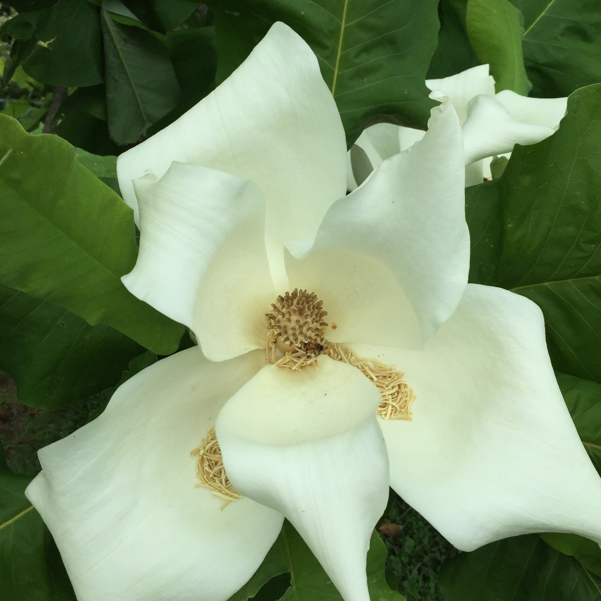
**Question:** What distance separates the large white petal seen at (261,136) from the camera in cm?
**Answer:** 42.0 cm

**Question:** What gripper opening do I need for the large white petal seen at (261,136) in cm?
**Answer:** 10.1 cm

